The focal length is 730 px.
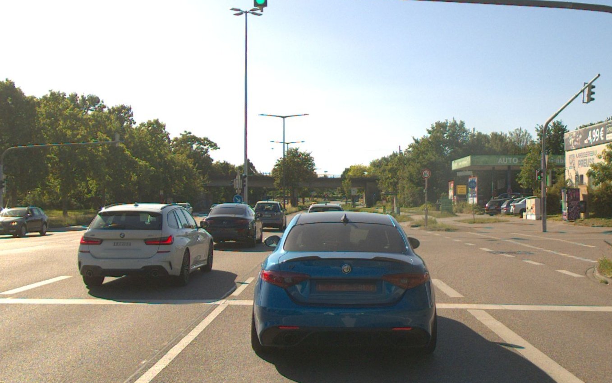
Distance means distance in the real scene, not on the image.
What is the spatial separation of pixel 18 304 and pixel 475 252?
1535 centimetres

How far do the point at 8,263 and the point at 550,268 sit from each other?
13.4 metres

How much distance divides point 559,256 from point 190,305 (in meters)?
13.8

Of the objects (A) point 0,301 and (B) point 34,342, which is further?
(A) point 0,301

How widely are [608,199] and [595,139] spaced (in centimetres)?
983

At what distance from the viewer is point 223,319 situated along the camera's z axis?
9.58m

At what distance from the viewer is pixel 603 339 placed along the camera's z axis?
8.32m

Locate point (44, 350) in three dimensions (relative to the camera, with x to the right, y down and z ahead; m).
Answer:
(-2.72, 1.58, 7.77)

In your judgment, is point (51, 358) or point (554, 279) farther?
point (554, 279)

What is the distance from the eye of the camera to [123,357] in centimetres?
724

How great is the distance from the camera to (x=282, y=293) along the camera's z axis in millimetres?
6466

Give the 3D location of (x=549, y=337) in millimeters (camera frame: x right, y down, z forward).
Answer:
(2854, 1628, 8352)

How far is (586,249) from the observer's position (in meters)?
23.9

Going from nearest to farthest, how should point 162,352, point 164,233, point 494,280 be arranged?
point 162,352, point 164,233, point 494,280

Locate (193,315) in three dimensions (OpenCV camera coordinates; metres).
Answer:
(-1.50, 1.58, 9.85)

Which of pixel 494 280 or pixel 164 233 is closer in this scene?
pixel 164 233

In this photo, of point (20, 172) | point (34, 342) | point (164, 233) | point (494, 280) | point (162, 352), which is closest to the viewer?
point (162, 352)

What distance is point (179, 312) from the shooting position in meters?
10.1

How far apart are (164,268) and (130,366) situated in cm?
546

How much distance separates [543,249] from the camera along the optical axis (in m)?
24.4

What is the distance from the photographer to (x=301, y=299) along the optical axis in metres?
6.48

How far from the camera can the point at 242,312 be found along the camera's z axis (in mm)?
10113

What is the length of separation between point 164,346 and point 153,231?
4718 millimetres
